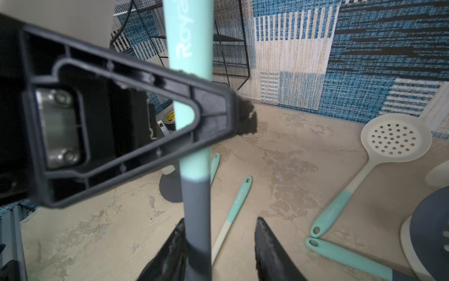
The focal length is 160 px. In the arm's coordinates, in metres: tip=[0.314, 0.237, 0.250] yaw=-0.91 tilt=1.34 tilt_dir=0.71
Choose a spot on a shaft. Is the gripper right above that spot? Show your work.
Shaft: pixel (195, 206)
Going straight down, the gripper lands at: (223, 229)
Error right in the picture: about -0.008 m
Error up in the picture: about -0.002 m
Picture right, in the arm's axes = (cos(yaw), sin(yaw)) = (cos(-0.91), sin(-0.91)) = (0.614, -0.790)
Picture up, in the arm's axes = (-sin(yaw), cos(yaw)) = (0.790, 0.614)
Move = error right * picture right + error up * picture up = -0.008 * (0.614, -0.790) + (-0.002) * (0.790, 0.614) = (-0.006, 0.005) m
Target = tip + move = (0.314, 0.237) + (-0.006, 0.005) = (0.308, 0.242) m
Length of the move = sqrt((-0.006)^2 + 0.005^2) = 0.008 m
Lined up (within 0.02 m)? 0.008 < 0.02, so yes
